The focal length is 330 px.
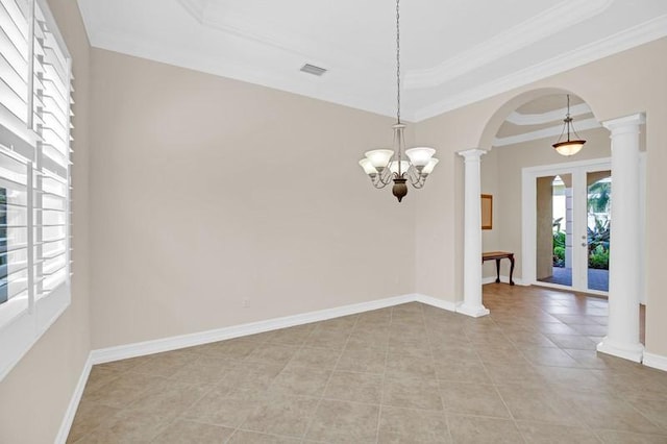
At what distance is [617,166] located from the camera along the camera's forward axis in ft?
10.9

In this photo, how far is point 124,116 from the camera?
3.22 meters

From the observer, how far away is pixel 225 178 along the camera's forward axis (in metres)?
3.75

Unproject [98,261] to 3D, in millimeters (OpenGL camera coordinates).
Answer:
(-2191, -364, -3104)

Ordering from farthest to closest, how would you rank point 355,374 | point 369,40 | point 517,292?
point 517,292 > point 369,40 > point 355,374

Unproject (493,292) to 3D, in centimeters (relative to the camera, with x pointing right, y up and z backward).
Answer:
(295, -130, -613)

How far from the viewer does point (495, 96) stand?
4312 mm

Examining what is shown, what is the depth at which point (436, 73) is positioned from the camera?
4270 mm

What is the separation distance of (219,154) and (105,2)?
1554mm

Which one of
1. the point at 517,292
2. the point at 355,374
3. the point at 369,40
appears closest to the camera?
the point at 355,374

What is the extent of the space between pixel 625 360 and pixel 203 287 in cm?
428

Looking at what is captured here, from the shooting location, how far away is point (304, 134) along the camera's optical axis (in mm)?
4367

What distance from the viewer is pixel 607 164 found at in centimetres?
570

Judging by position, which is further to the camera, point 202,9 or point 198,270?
point 198,270

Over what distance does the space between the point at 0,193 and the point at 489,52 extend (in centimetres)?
428

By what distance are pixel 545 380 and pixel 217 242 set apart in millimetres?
3395

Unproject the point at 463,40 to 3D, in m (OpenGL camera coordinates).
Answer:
(1.40, 1.96, -3.58)

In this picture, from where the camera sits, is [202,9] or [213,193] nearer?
[202,9]

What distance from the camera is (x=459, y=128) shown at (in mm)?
4785

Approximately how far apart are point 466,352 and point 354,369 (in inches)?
48.1

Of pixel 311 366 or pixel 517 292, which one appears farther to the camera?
pixel 517 292

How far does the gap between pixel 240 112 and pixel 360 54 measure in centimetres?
154

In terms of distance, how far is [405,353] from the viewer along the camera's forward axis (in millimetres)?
3398
